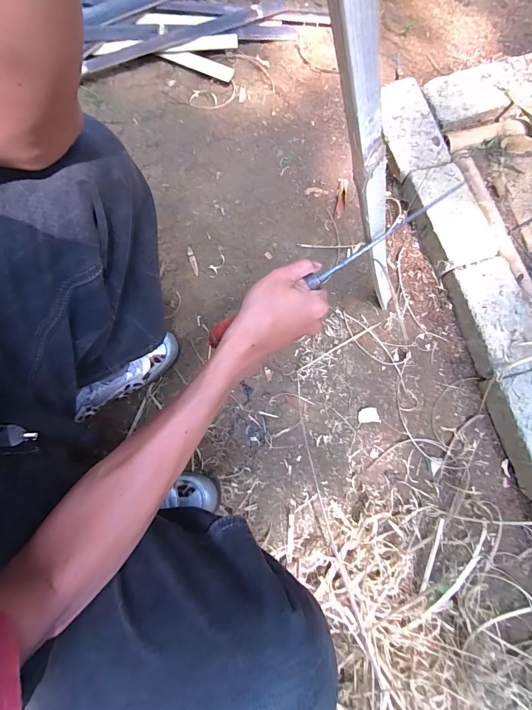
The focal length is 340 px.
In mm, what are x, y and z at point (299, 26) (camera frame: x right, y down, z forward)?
(83, -801, 730)

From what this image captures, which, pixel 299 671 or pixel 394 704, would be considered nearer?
pixel 299 671

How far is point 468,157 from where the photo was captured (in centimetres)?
65.6

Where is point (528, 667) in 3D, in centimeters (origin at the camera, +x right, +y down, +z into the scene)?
(41.2, 47.6, 58.7)

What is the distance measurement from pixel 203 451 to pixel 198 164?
58.8 cm

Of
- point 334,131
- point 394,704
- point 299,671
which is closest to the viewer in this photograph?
point 299,671

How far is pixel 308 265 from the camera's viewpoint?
1.166ft

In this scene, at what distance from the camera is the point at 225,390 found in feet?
1.06

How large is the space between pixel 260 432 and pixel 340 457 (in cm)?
15.2

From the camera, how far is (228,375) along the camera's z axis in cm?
31.8

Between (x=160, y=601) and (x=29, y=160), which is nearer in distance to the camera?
(x=29, y=160)

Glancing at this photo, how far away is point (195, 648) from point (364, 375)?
0.50 metres

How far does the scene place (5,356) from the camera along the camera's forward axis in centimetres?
34.2

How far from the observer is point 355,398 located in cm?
65.9

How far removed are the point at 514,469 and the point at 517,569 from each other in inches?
6.24

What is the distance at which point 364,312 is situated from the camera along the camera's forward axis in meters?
0.67

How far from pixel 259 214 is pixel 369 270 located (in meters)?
0.26

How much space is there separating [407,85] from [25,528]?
0.94 meters

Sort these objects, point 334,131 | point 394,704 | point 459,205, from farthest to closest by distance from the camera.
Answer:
point 334,131, point 459,205, point 394,704

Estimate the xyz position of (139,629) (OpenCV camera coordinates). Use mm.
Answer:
(-86, 187, 273)

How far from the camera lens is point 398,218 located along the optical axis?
67.4 cm

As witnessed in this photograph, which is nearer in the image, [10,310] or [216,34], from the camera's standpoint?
[10,310]

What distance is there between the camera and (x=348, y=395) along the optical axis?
0.66m
